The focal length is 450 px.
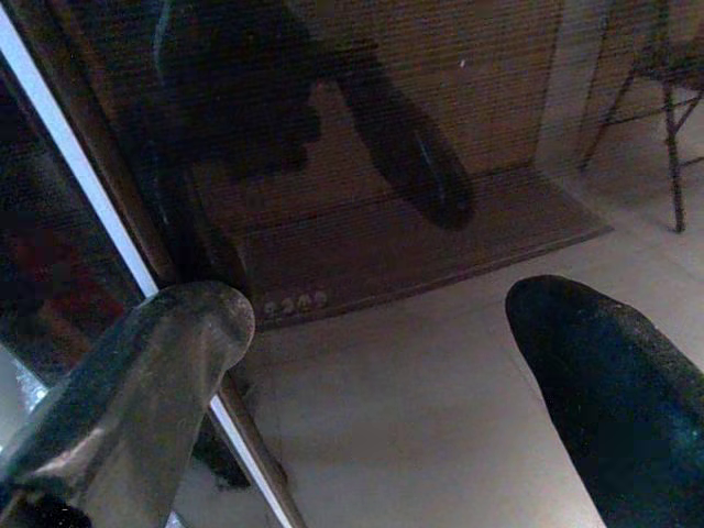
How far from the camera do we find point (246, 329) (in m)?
0.095

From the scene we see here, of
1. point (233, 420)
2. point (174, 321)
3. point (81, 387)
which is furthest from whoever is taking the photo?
point (233, 420)

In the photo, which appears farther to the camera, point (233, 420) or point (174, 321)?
point (233, 420)

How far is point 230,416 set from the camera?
131 mm

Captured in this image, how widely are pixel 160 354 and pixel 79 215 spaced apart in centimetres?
4.0

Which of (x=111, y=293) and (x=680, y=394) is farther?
(x=111, y=293)

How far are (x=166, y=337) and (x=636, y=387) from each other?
0.240ft

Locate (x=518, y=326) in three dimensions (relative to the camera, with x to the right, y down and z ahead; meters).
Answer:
(0.036, 0.014, 0.096)

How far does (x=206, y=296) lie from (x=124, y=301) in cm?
2.7

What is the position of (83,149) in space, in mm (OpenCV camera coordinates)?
(-50, -20, 83)

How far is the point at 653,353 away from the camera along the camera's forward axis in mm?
66

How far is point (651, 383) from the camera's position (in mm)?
63

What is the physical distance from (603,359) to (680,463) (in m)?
0.016

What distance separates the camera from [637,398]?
0.065 meters

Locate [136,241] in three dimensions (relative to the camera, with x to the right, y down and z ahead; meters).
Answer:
(-0.045, -0.004, 0.093)

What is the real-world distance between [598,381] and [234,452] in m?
0.118

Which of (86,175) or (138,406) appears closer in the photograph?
(138,406)

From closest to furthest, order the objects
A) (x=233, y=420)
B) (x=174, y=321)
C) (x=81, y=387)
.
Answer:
1. (x=81, y=387)
2. (x=174, y=321)
3. (x=233, y=420)

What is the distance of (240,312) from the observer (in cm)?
9.2

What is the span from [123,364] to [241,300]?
36 mm

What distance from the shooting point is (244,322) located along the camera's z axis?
9.3cm

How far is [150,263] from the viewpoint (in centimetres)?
9.5

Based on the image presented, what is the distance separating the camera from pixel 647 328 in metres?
0.070
